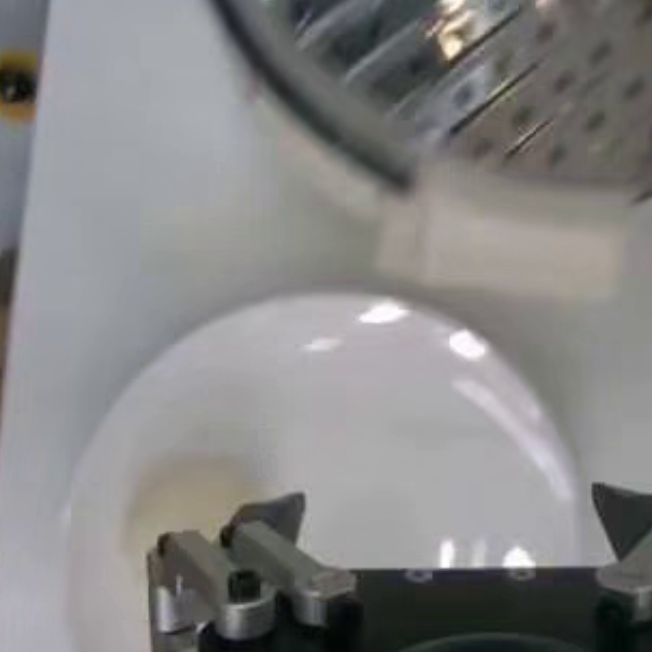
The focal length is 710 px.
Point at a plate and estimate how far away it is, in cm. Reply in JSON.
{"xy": [336, 397], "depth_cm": 43.7}
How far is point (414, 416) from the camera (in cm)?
44.7
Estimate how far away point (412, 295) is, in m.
0.454
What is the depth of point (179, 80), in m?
0.426
